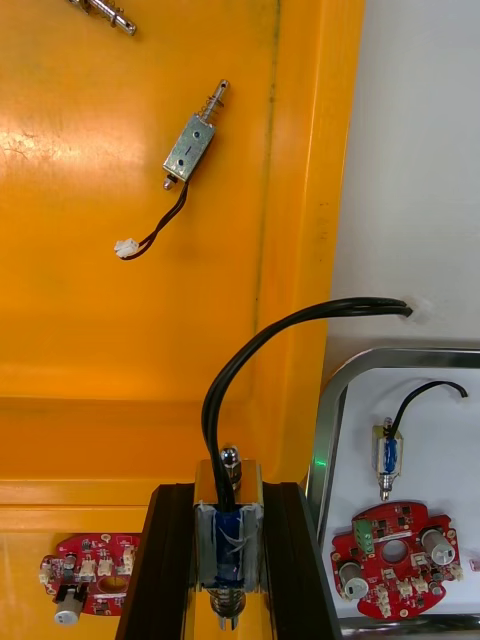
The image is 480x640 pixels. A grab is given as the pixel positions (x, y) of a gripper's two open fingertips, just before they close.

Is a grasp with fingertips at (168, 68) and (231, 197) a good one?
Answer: No

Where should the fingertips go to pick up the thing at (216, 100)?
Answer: [[148, 153], [213, 186]]

